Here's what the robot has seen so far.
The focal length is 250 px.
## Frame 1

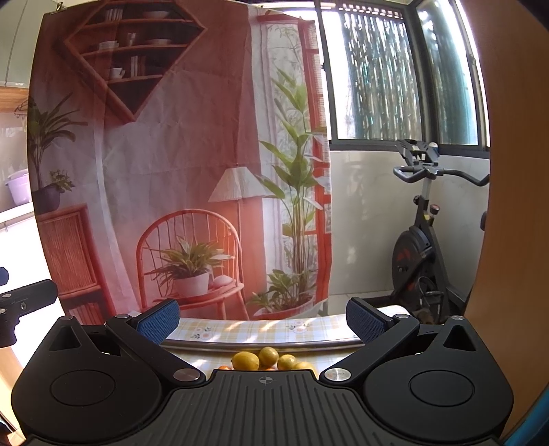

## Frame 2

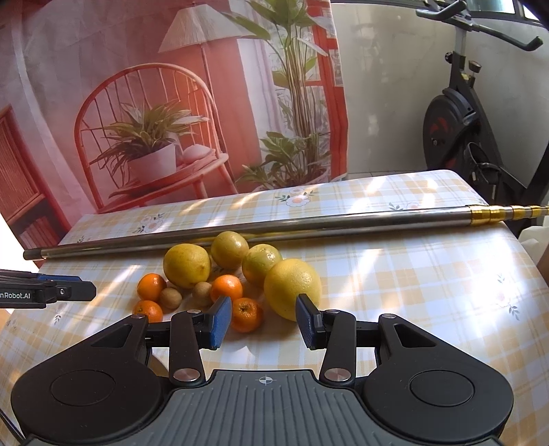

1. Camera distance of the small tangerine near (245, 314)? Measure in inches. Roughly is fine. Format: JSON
{"answer_in": 9}
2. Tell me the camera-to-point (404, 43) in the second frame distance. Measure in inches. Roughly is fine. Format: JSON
{"answer_in": 34}
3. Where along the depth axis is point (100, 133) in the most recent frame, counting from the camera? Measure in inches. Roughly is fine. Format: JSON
{"answer_in": 21}
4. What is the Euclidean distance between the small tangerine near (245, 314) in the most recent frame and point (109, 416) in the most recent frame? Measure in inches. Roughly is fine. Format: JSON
{"answer_in": 8}
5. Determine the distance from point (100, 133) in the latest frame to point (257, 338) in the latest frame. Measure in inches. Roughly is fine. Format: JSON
{"answer_in": 25}
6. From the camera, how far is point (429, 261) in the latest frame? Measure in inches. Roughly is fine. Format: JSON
{"answer_in": 10}
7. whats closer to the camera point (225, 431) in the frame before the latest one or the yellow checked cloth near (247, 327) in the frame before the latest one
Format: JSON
{"answer": "point (225, 431) in the frame before the latest one"}
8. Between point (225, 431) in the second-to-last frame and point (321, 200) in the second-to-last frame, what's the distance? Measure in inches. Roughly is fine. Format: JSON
{"answer_in": 47}
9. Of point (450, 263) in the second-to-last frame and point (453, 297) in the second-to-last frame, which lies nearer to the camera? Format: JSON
{"answer": "point (453, 297) in the second-to-last frame"}
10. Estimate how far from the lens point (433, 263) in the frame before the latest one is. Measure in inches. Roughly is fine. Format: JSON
{"answer_in": 42}
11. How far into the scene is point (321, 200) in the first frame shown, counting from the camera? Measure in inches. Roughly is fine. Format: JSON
{"answer_in": 47}
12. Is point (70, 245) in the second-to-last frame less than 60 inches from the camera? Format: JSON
{"answer": true}
